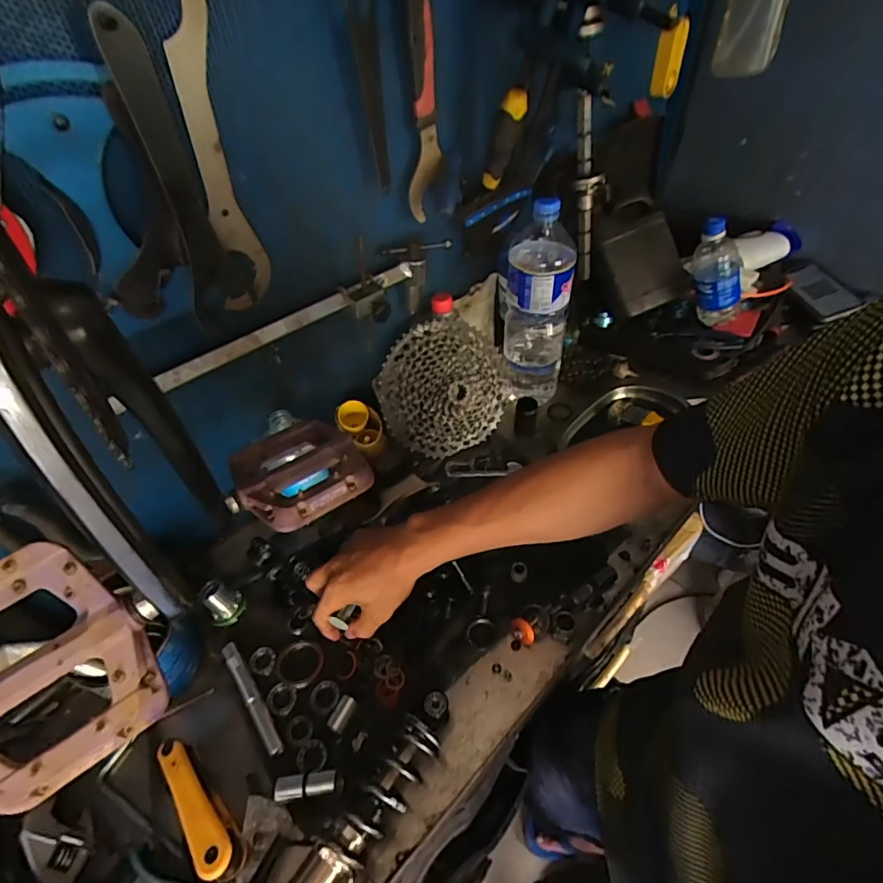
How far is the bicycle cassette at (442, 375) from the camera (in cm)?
71.5
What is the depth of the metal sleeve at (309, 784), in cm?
46.6
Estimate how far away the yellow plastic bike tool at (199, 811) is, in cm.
45.1
